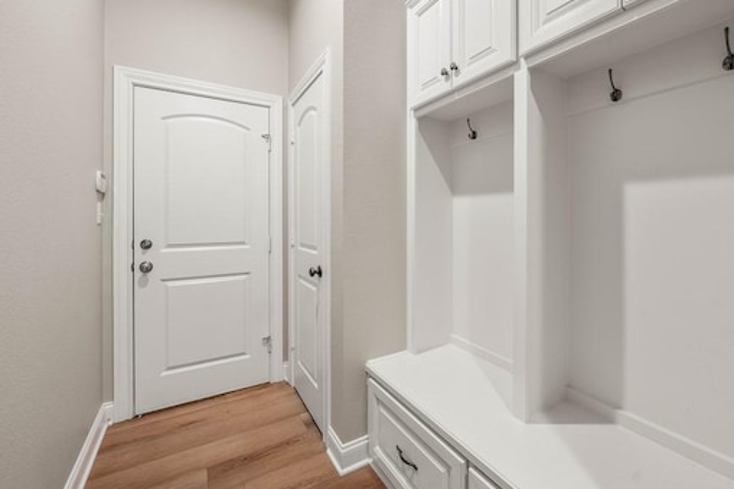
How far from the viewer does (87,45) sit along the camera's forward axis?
63.8 inches

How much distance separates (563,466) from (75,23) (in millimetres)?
2557

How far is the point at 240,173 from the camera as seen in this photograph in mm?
2290

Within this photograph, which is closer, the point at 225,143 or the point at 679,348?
the point at 679,348

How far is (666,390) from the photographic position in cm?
105

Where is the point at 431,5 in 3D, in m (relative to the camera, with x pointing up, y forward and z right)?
(1.14, 1.47, 0.31)

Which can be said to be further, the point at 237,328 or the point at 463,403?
the point at 237,328

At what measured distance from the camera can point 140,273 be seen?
6.83 ft

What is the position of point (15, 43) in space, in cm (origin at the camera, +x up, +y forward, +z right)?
(61, 97, -107)

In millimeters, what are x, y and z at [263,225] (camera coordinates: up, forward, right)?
(149, 2405, -756)

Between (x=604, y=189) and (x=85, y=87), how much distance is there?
240 centimetres

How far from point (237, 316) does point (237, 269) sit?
0.34 meters

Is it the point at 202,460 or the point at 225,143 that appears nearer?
the point at 202,460

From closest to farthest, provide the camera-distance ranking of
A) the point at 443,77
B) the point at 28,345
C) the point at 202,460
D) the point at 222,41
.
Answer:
the point at 28,345 → the point at 443,77 → the point at 202,460 → the point at 222,41

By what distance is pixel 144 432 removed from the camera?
1.99 meters

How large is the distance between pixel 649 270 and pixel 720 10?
0.74m

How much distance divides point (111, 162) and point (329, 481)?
2.13 meters

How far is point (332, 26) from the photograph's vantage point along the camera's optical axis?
1.62 meters

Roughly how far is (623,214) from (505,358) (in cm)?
81

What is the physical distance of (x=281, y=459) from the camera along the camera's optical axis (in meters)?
1.75

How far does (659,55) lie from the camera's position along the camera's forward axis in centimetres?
97

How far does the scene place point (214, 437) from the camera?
1.92m

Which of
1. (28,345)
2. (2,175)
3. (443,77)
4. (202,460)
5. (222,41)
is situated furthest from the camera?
(222,41)
